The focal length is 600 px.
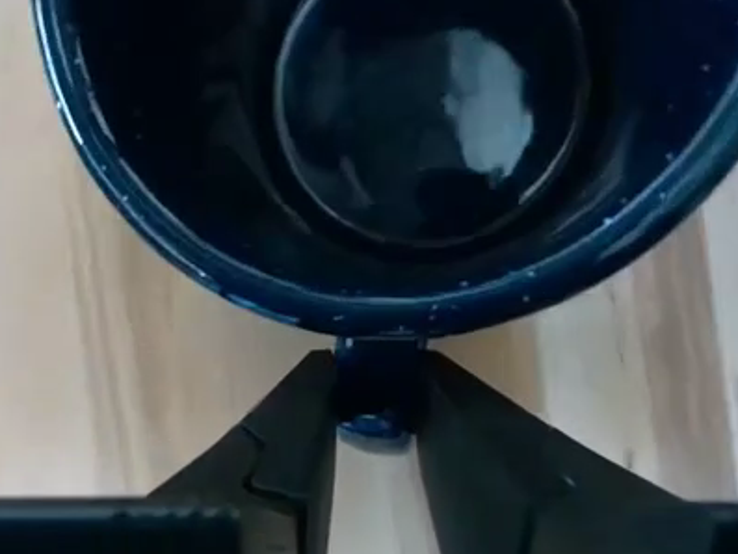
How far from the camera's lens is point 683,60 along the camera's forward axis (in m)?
0.093

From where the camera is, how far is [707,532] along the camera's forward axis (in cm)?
3.8

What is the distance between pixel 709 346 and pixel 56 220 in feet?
0.604

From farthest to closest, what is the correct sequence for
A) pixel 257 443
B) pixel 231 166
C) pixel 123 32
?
pixel 231 166 → pixel 123 32 → pixel 257 443

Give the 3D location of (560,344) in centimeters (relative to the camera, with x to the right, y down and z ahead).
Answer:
(4.9, 1.8, 16.0)

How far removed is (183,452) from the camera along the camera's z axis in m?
0.170

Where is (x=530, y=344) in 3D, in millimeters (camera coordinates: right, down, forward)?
(42, 18, 161)

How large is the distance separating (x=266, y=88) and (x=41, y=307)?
0.101m

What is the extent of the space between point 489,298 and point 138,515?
0.155 ft

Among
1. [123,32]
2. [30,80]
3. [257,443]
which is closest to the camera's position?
[257,443]

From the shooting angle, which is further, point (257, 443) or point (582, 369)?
point (582, 369)

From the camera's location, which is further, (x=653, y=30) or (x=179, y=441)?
(x=179, y=441)

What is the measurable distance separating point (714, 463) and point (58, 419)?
181 mm

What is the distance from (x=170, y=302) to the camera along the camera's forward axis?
0.171 meters

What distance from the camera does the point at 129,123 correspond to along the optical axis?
0.085 metres

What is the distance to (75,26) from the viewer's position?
0.077 meters

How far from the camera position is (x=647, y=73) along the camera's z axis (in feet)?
0.350

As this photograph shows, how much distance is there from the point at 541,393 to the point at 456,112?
76 millimetres

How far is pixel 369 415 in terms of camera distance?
0.095m

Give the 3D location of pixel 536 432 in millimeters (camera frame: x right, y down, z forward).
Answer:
(20, 19, 75)

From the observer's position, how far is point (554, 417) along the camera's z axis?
160 mm

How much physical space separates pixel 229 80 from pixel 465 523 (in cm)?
9.4

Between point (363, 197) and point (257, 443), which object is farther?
point (363, 197)
